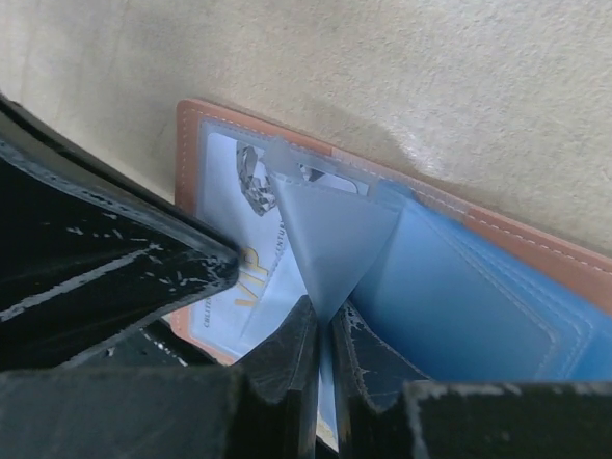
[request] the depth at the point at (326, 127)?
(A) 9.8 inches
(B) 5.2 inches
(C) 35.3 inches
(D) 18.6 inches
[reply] (B)
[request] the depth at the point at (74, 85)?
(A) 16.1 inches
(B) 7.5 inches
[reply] (B)
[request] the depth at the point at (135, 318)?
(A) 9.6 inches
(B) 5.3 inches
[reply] (B)
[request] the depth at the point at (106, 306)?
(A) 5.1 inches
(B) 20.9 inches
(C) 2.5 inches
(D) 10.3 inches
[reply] (A)
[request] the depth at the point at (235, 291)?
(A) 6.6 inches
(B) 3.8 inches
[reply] (A)
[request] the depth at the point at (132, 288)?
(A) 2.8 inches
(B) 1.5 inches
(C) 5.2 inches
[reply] (C)
